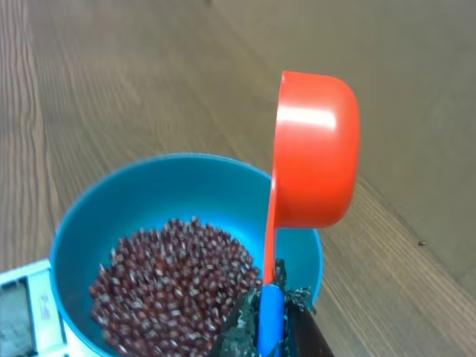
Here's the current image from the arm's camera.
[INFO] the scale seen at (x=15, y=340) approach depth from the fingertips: 9.3 centimetres.
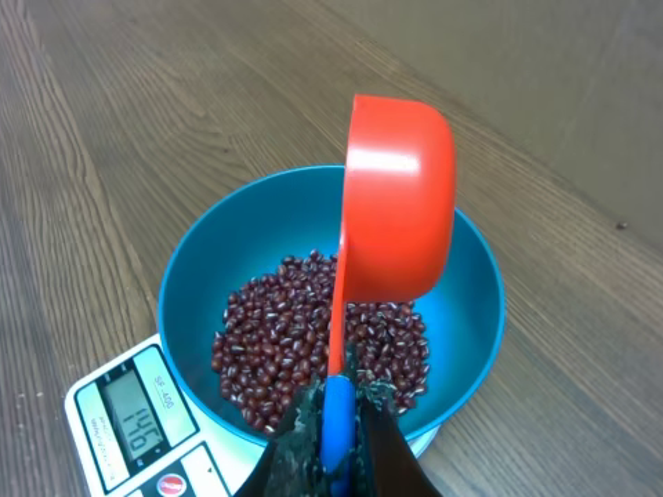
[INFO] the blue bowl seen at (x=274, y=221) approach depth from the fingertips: 19.4 centimetres.
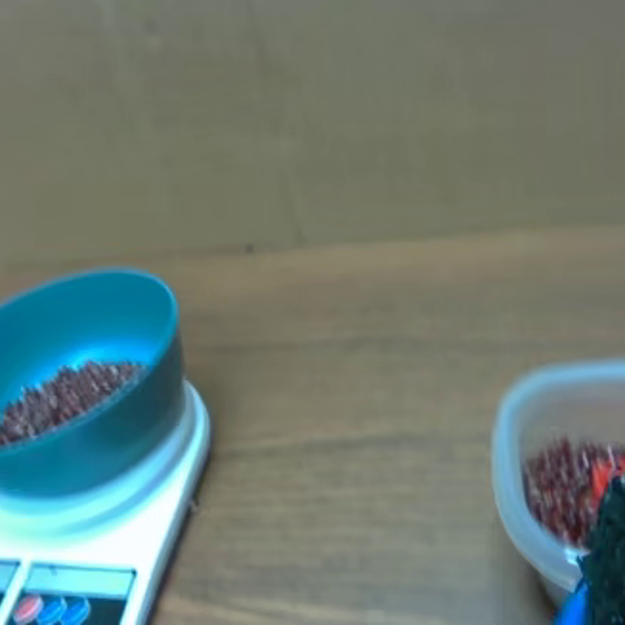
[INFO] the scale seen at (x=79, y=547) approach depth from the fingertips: 18.1 centimetres.
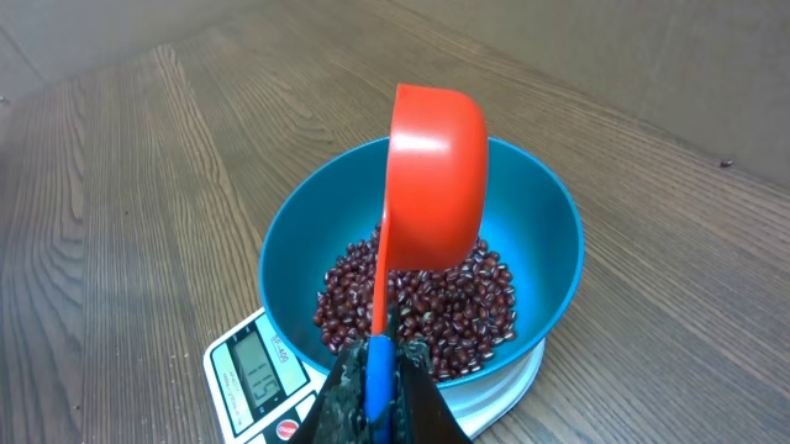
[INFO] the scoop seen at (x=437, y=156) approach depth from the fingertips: 3.5 centimetres.
